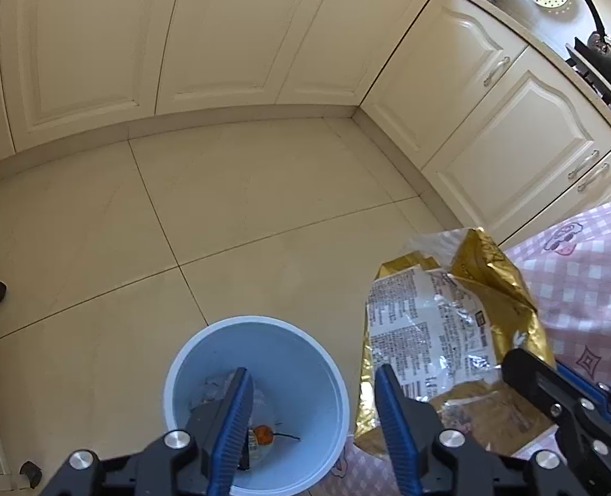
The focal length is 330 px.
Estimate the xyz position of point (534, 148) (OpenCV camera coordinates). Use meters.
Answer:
(0.712, -0.340, 0.844)

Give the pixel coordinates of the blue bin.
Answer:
(255, 406)

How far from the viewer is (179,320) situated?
26.08 inches

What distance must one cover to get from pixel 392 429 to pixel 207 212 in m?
0.827

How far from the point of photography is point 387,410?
0.092 metres

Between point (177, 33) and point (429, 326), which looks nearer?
point (429, 326)

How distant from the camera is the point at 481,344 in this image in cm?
15.6

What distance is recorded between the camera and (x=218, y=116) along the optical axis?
1.027 meters

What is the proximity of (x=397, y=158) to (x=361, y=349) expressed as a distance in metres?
0.838

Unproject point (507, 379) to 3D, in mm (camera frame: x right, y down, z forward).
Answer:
(91, 56, 121)

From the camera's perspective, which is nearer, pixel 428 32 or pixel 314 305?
pixel 314 305

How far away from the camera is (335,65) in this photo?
42.27 inches

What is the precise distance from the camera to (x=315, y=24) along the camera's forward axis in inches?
34.13

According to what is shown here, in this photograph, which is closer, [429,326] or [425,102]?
[429,326]

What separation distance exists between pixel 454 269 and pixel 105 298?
0.681 metres

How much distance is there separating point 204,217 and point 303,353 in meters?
0.506

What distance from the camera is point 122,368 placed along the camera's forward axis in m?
0.559

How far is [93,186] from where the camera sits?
75.3 cm
